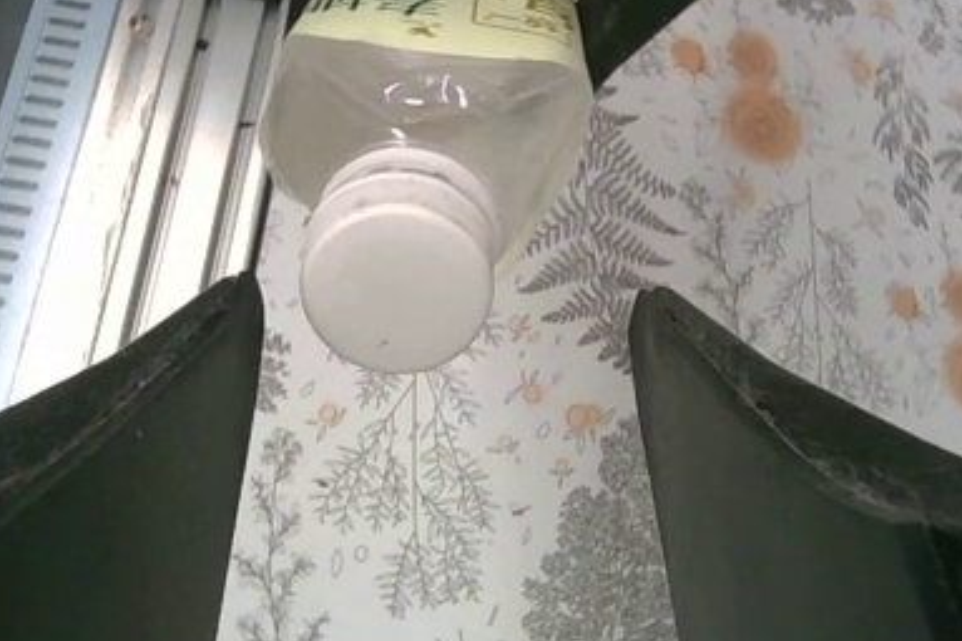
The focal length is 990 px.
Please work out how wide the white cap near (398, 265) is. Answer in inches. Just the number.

1.1

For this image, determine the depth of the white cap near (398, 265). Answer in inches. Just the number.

5.9

